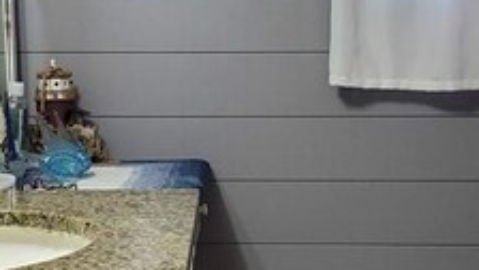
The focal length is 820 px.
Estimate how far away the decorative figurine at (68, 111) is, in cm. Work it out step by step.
Opposite edges: (49, 60), (100, 162)
Real size: about 32.6 cm
Apparent size = sqrt((100 - 49)^2 + (162 - 60)^2) = 114 px
Distance = focal length * real size / apparent size = 820 * 32.6 / 114 = 234.5 cm
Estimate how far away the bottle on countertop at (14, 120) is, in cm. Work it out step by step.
Opposite edges: (16, 80), (16, 160)
Real size: about 21.4 cm
Apparent size = 160 - 80 = 80 px
Distance = focal length * real size / apparent size = 820 * 21.4 / 80 = 219.3 cm
